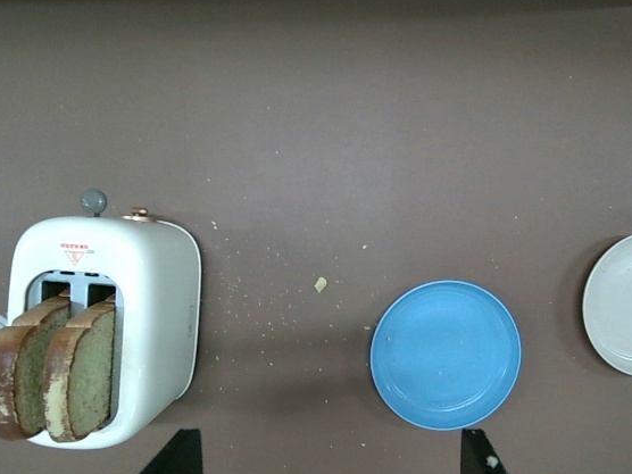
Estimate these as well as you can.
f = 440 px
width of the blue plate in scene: 19.8 centimeters
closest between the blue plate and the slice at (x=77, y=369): The slice
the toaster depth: 41.1 centimeters
